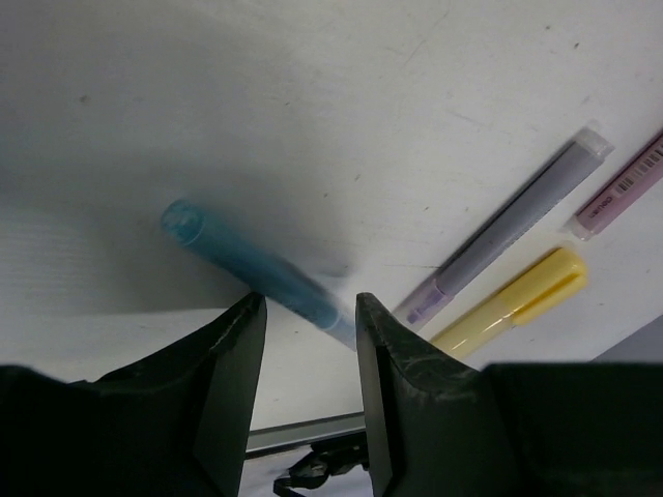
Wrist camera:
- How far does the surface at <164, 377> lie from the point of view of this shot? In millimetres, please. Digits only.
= 71
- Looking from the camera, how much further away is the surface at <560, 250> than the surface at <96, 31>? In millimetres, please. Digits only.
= 125
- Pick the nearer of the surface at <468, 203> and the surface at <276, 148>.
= surface at <276, 148>
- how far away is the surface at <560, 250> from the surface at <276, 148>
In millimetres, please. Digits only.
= 161
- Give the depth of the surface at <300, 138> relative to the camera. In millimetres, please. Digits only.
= 103
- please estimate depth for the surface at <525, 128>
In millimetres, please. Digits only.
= 128
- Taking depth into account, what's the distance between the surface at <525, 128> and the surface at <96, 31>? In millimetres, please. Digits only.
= 119
